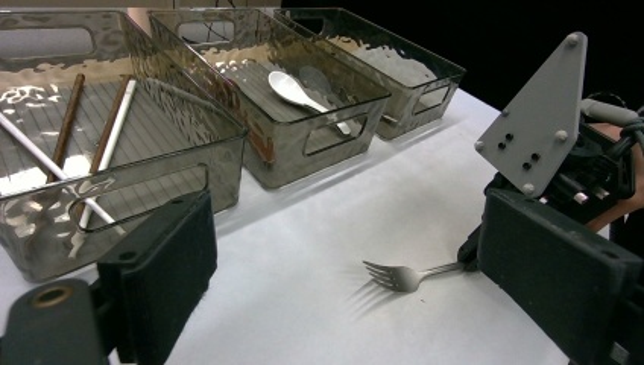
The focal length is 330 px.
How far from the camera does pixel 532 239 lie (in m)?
0.081

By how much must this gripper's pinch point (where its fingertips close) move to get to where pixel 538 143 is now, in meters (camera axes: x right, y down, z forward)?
(0.120, -0.031, 0.083)

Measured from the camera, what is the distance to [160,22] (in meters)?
0.362

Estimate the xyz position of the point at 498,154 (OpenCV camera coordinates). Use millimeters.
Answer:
(117, -19, 216)

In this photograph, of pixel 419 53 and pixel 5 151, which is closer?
pixel 5 151

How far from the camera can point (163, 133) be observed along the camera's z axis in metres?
0.336

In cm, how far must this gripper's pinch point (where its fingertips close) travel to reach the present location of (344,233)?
18.5

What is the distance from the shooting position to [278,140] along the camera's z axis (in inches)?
10.74

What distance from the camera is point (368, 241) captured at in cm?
29.5

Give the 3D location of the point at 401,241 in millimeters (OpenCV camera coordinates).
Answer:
(73, 53, 303)

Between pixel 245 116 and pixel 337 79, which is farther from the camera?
pixel 337 79

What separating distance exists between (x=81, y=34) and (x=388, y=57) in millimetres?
420

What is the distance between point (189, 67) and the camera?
1.124 feet

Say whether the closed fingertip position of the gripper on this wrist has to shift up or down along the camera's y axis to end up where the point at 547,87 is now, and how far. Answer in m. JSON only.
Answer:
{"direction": "up", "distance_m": 0.063}

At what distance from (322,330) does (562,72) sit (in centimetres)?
21.6

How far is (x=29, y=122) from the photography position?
0.307 m

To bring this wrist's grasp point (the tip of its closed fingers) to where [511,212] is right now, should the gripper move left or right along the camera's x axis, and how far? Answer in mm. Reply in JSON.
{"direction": "right", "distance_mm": 41}

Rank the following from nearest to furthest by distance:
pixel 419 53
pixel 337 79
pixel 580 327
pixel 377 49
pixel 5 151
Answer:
pixel 580 327, pixel 5 151, pixel 337 79, pixel 419 53, pixel 377 49

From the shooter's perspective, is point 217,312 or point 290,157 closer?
point 217,312

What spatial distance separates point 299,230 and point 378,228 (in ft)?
0.248

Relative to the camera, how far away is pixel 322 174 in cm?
34.7

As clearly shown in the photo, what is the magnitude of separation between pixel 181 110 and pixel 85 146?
90 millimetres

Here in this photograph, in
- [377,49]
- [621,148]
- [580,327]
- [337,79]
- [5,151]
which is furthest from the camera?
[377,49]

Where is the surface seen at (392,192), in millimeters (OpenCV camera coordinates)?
(76, 10, 353)

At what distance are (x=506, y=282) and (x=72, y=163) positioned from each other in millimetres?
330

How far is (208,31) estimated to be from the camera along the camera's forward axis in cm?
44.2

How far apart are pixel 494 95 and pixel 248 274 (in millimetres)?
714
